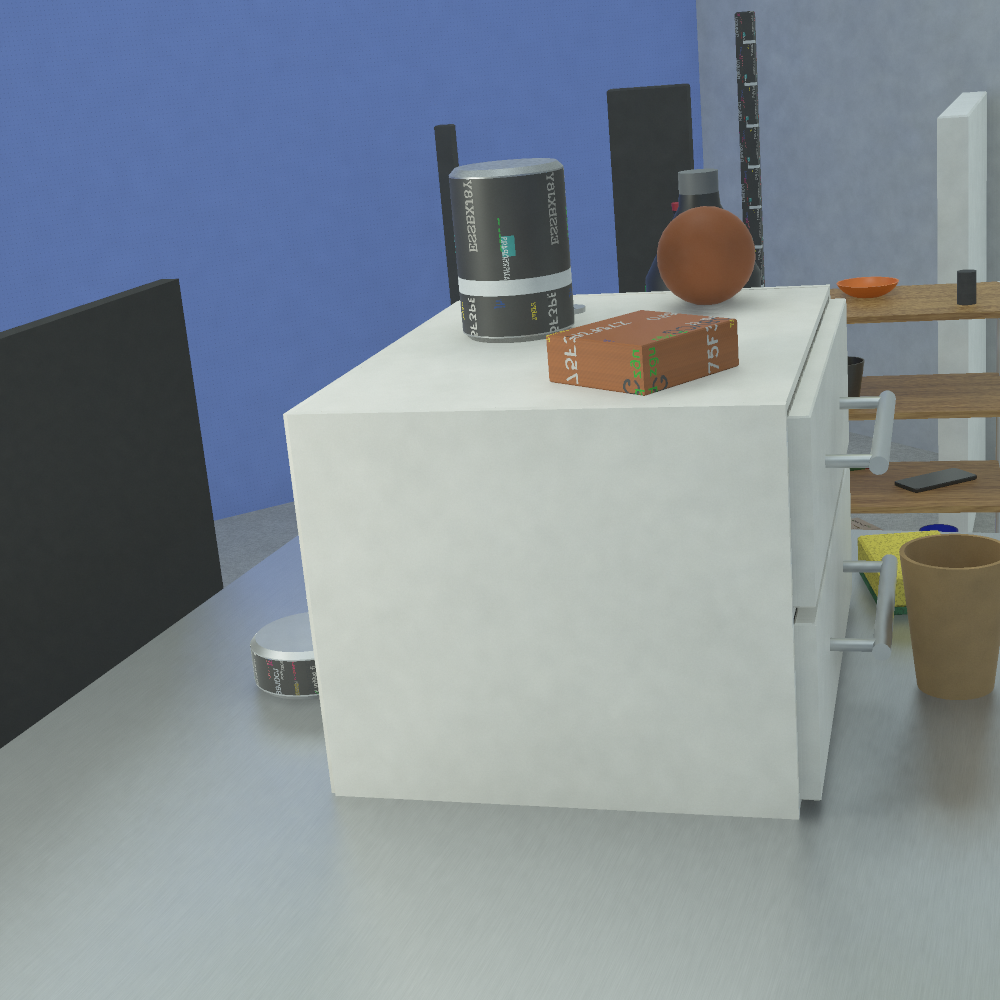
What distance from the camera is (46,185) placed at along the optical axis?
13.316ft

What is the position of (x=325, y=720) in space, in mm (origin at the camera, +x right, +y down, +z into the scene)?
(-103, 130, 918)

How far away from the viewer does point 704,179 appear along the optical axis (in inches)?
45.99

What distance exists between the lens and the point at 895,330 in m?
4.568

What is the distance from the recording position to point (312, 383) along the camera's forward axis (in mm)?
4571

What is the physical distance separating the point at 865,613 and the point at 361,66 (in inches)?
142.84

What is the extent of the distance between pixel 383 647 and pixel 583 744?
0.413 feet

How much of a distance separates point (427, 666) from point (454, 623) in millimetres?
32

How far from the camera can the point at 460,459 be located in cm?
84.3

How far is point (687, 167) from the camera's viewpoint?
339.5cm

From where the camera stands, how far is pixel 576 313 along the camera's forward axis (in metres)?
1.083

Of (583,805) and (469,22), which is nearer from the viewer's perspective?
(583,805)

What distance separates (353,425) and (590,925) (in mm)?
292

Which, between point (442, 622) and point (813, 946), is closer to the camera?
point (813, 946)

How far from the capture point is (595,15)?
4817 millimetres

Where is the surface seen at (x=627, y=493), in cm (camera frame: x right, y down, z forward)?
(6.7, -0.3, 82.4)

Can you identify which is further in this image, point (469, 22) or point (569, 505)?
point (469, 22)
